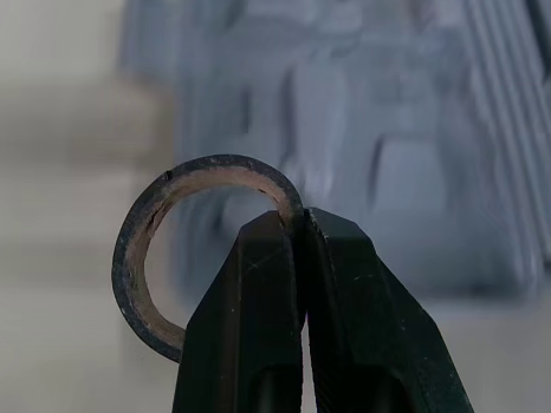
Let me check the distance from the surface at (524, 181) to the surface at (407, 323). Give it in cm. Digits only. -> 12.4
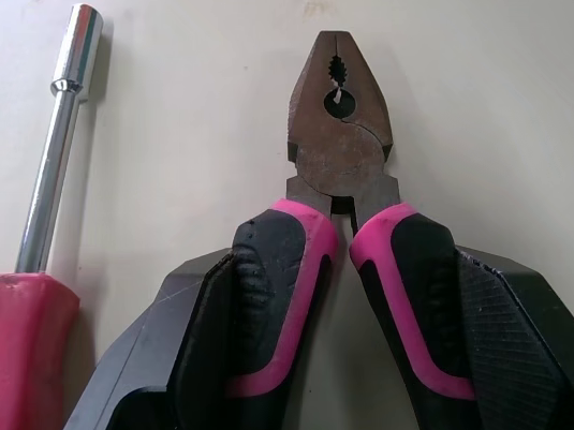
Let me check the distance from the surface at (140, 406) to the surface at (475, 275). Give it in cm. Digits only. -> 5.8
